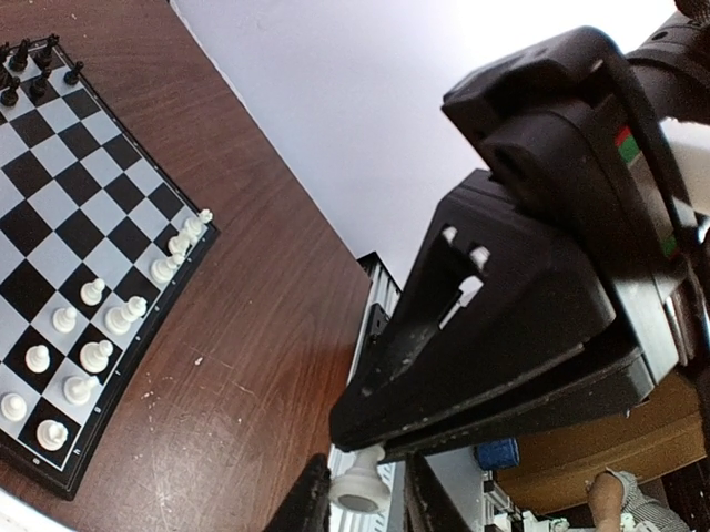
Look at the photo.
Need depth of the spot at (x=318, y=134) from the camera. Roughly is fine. 0.59 m, roughly.
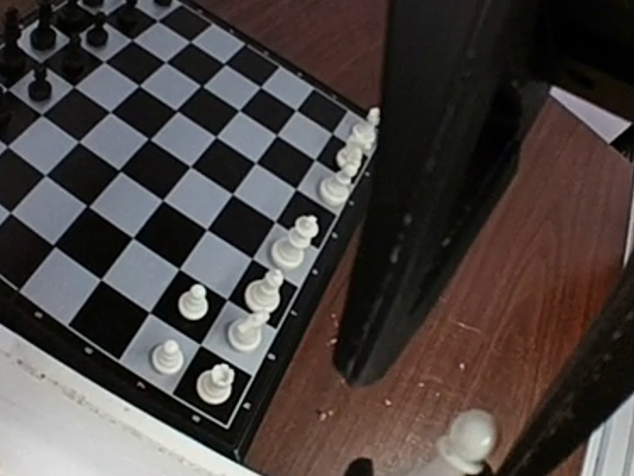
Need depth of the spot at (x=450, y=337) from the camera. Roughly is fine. 0.38 m, roughly.
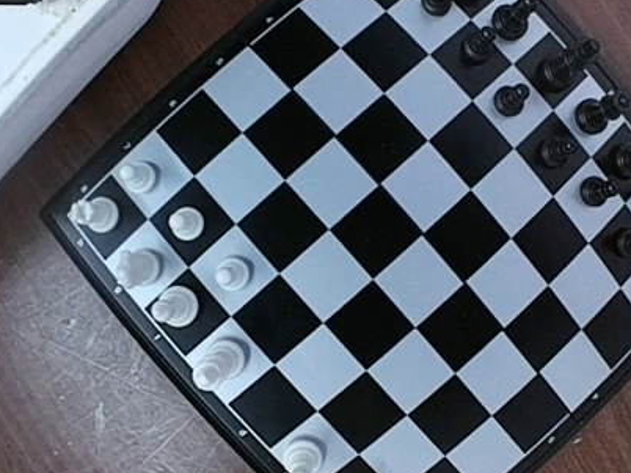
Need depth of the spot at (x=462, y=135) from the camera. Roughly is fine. 0.25 m, roughly.
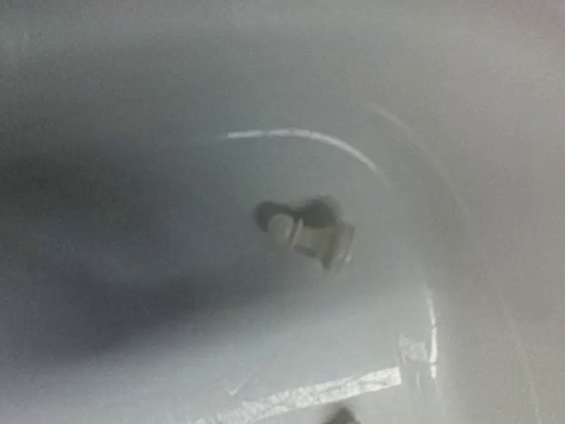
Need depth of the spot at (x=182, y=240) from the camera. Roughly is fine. 0.12 m, roughly.
